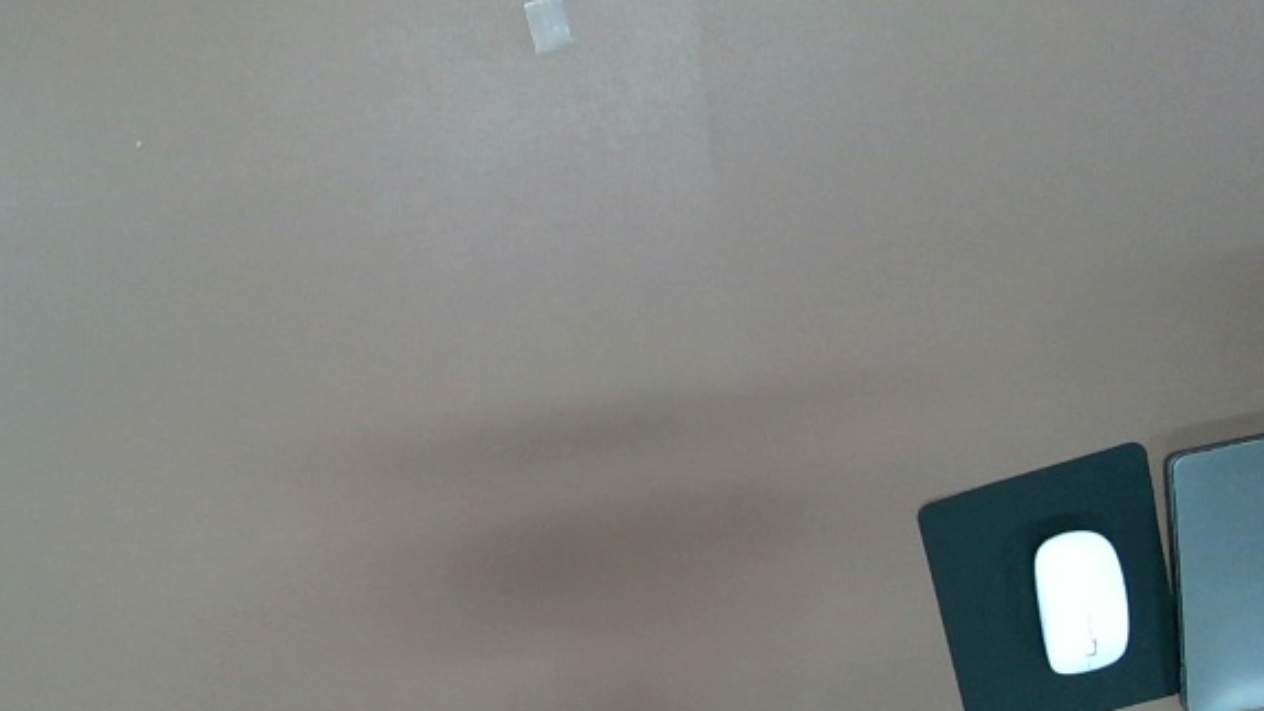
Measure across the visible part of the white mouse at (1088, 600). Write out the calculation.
Physical span ~ 5.9 cm
Opposite edges: (1041, 607), (1126, 595)
Span in pixels = sqrt((1126 - 1041)**2 + (607 - 595)**2) = 86 px
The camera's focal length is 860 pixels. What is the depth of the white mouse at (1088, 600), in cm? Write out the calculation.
Distance from the camera = focal length * physical span / span in pixels = 860 * 5.9 / 86 = 59.0 cm
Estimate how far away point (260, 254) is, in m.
0.573
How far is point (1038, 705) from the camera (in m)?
0.638
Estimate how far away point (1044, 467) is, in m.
0.592
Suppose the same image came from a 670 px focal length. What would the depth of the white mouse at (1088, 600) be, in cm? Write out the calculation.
Distance from the camera = focal length * physical span / span in pixels = 670 * 5.9 / 86 = 46.0 cm
